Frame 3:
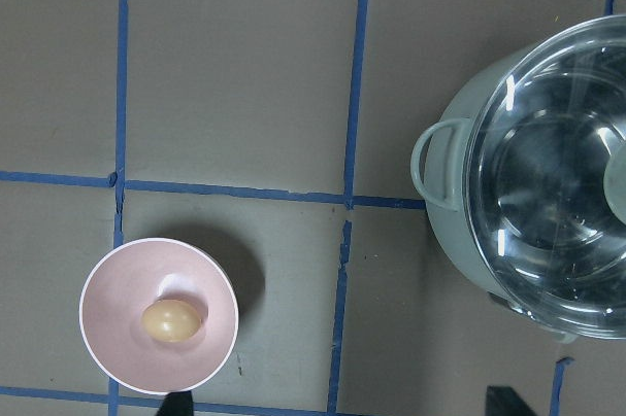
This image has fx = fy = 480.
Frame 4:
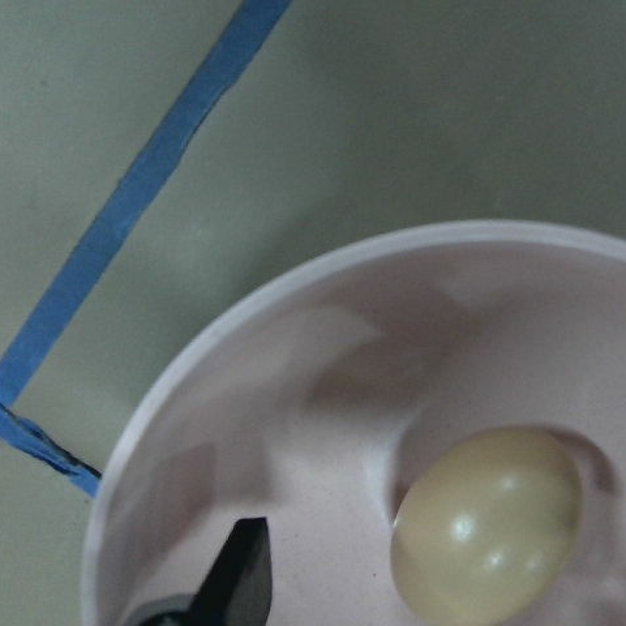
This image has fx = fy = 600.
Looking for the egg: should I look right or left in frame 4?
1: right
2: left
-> 1
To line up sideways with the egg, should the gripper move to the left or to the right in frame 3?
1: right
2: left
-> 2
